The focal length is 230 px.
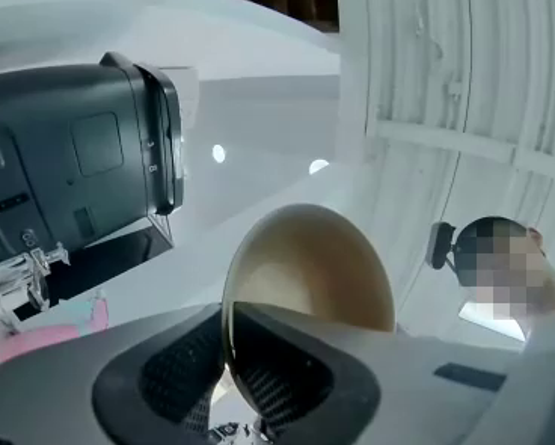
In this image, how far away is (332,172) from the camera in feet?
4.936

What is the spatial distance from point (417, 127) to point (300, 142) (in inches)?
69.70

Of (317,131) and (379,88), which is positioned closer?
(379,88)

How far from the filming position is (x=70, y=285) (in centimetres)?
59.2

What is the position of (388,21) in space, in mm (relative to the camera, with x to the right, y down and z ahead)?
(892, -1398, 1260)

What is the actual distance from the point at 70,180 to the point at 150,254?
0.496 metres

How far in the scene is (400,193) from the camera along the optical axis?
1.829 metres

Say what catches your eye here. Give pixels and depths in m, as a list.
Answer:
- tan bowl (312, 267): 0.153 m

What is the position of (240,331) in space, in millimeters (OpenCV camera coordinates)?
(-15, 50, 100)

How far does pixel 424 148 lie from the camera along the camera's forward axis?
157.5 cm

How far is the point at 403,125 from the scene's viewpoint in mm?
1462

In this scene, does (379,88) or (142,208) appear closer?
(142,208)

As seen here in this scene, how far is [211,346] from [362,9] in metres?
1.864

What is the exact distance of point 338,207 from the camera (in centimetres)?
138.4

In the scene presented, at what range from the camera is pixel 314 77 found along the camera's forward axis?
2.601 m

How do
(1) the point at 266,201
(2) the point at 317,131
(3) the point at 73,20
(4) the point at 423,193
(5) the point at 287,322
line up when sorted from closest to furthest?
(5) the point at 287,322 → (3) the point at 73,20 → (1) the point at 266,201 → (4) the point at 423,193 → (2) the point at 317,131

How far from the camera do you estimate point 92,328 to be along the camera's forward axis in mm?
279

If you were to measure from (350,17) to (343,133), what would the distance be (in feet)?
2.702
